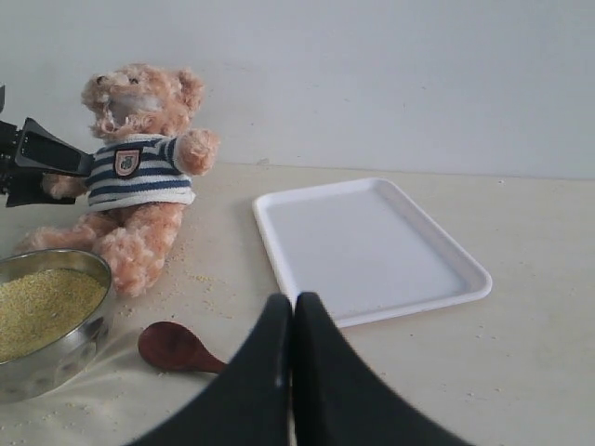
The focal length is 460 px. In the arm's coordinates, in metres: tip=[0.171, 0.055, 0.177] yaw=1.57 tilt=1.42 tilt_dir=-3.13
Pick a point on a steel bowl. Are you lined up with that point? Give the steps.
Steel bowl: pixel (30, 375)
Going straight down, the gripper lands: below the picture
Error right in the picture ~ -0.186 m
Error up in the picture ~ 0.126 m
Picture right, in the arm's axes = (cos(yaw), sin(yaw)) = (cos(1.57), sin(1.57)) = (0.001, 1.000)
Picture up, in the arm's axes = (-sin(yaw), cos(yaw)) = (-1.000, 0.001)
Move = error right * picture right + error up * picture up = -0.186 * (0.001, 1.000) + 0.126 * (-1.000, 0.001) = (-0.126, -0.186) m
New position = tip + move = (0.171, 0.055) + (-0.126, -0.186) = (0.045, -0.131) m
Distance to move = sqrt((-0.126)**2 + (-0.186)**2) = 0.225 m
Lined up (within 0.02 m)? 0.225 >= 0.02, so no
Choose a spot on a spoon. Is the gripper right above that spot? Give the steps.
Spoon: pixel (170, 347)
Going straight down, the gripper lands: below the picture
Error right in the picture ~ -0.111 m
Error up in the picture ~ 0.181 m
Picture right, in the arm's axes = (cos(yaw), sin(yaw)) = (cos(1.57), sin(1.57)) = (0.001, 1.000)
Picture up, in the arm's axes = (-sin(yaw), cos(yaw)) = (-1.000, 0.001)
Move = error right * picture right + error up * picture up = -0.111 * (0.001, 1.000) + 0.181 * (-1.000, 0.001) = (-0.181, -0.111) m
New position = tip + move = (0.171, 0.055) + (-0.181, -0.111) = (-0.010, -0.056) m
Distance to move = sqrt((-0.181)**2 + (-0.111)**2) = 0.212 m
Lined up (within 0.02 m)? 0.212 >= 0.02, so no
